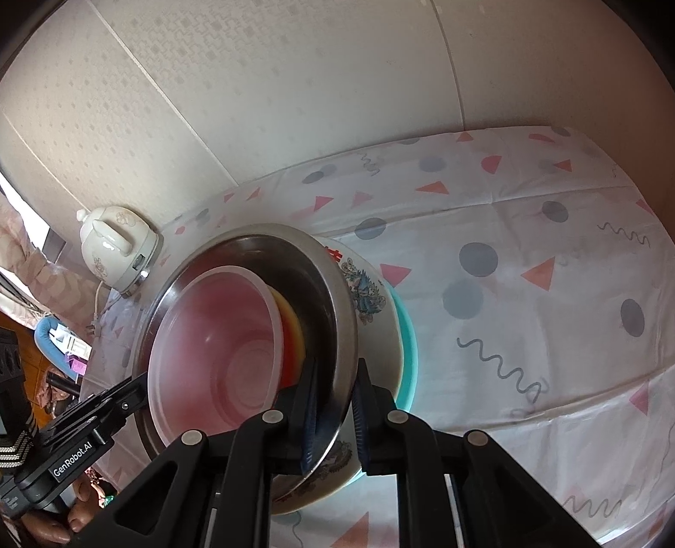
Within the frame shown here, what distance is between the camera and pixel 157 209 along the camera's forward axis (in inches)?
18.09

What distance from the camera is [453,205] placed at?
225 millimetres

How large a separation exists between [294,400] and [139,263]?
476mm

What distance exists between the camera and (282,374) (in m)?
0.10

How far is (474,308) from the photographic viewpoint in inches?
6.56

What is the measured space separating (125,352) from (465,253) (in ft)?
1.56

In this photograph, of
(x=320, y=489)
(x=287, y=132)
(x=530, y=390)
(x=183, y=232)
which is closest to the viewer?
(x=320, y=489)

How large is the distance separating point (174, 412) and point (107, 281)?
42.0cm

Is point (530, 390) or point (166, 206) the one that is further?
point (166, 206)

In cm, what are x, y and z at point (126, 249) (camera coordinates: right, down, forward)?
(-35.7, -5.1, 34.4)

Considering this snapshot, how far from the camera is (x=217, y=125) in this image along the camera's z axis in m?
0.34

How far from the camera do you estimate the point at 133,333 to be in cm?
32.6

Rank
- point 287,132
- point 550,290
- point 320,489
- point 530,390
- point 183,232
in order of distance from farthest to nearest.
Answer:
point 183,232 > point 287,132 > point 550,290 > point 530,390 > point 320,489

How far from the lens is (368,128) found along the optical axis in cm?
35.2

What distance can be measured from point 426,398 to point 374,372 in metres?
0.05

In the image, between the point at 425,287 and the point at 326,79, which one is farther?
the point at 326,79

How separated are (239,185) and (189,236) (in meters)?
0.13

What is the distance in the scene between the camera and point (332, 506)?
12.3cm

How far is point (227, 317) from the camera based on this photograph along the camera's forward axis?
0.17 m

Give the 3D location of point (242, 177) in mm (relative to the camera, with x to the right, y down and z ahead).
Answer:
(-164, -172, 422)

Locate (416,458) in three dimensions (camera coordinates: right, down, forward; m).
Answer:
(0.021, 0.048, 0.055)

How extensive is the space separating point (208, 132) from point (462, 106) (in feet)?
1.28

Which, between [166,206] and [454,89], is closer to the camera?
[454,89]
